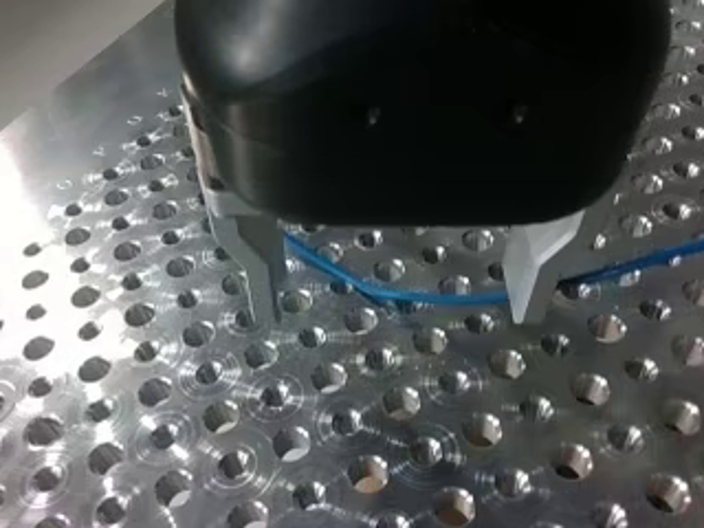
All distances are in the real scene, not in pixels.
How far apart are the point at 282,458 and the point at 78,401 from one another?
58mm

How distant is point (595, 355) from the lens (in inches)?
6.54

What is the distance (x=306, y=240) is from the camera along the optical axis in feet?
0.67

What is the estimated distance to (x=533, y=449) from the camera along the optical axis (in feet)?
0.49

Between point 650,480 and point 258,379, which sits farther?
point 258,379

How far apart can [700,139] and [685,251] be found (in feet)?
0.18

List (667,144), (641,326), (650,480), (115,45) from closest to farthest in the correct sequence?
(650,480) < (641,326) < (667,144) < (115,45)

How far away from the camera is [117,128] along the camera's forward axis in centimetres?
25.8

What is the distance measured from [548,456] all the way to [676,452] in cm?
2.7

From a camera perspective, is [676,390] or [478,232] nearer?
[676,390]

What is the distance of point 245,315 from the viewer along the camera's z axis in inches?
7.35

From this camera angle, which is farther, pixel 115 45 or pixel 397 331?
pixel 115 45

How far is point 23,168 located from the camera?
246mm

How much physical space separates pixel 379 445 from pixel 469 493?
2.3 centimetres

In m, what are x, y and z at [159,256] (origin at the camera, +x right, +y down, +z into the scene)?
(-0.059, -0.002, 0.206)

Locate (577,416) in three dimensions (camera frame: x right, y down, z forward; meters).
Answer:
(0.052, 0.035, 0.155)

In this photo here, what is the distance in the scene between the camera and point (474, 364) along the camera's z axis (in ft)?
0.55

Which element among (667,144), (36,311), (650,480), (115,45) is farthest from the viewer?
(115,45)

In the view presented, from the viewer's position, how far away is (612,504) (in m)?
0.14

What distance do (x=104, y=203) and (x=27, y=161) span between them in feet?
0.15

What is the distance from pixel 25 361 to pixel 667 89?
22.6 centimetres

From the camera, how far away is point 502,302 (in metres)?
0.18

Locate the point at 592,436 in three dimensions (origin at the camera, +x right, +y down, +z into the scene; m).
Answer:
(0.055, 0.039, 0.151)
